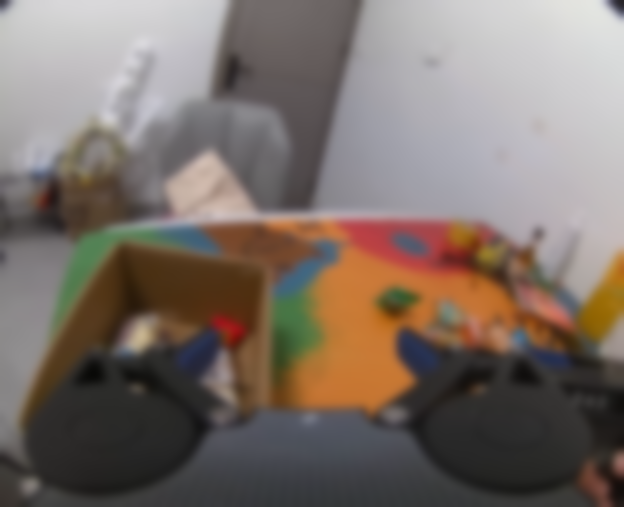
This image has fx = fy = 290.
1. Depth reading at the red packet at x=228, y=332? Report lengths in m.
Approximately 0.29 m
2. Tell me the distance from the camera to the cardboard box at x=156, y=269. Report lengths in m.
Approximately 0.26 m
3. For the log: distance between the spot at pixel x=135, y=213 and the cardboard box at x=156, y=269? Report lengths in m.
Approximately 1.76 m
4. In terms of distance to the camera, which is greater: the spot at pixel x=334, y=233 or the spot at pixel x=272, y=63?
The spot at pixel x=272, y=63
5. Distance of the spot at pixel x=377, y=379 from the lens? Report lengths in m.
Approximately 0.30 m
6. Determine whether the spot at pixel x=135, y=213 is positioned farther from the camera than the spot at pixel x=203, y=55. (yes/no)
Yes
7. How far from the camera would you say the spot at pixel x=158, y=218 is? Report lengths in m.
Approximately 1.72 m
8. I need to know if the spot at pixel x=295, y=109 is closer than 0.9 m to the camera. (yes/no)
No
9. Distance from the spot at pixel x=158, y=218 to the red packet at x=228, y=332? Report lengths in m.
Approximately 1.74 m
